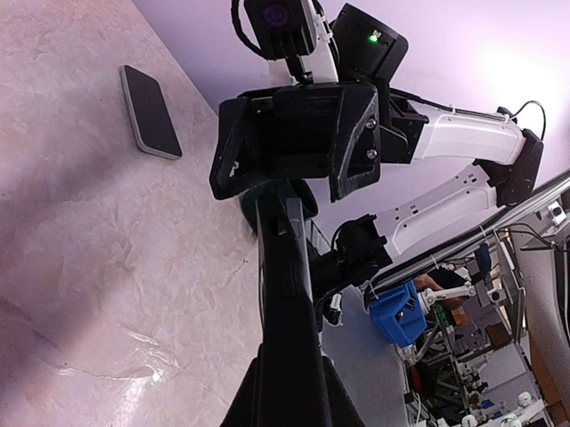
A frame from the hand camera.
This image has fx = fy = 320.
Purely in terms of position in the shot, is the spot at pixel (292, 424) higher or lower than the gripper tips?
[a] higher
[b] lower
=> [b]
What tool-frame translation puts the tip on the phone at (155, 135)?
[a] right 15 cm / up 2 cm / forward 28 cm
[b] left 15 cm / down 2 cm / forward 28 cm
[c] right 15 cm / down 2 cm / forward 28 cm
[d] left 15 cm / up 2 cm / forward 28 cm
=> [d]
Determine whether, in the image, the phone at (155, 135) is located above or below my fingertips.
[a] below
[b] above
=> [b]
